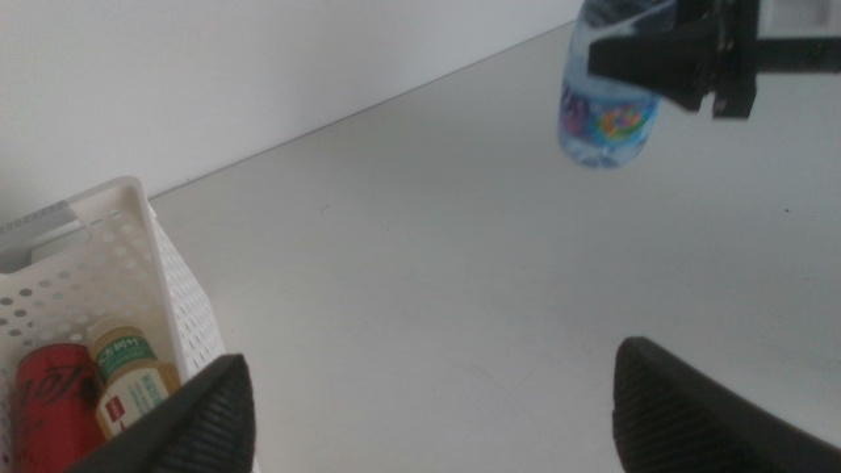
the dustbin at pixel [145, 283] approach-axis distance ahead of gripper: 0.35 metres
the dustbin at pixel [145, 283] lateral offset from jaws: left 0.23 metres
fingertip-to-green-white label at pixel [130, 381] lateral offset: left 0.20 metres
the held bottle at pixel [607, 105] offset from fingertips: right 0.11 metres, then up 0.02 metres, then forward 0.27 metres
camera depth of the green-white label at pixel [130, 381]: 0.41 metres
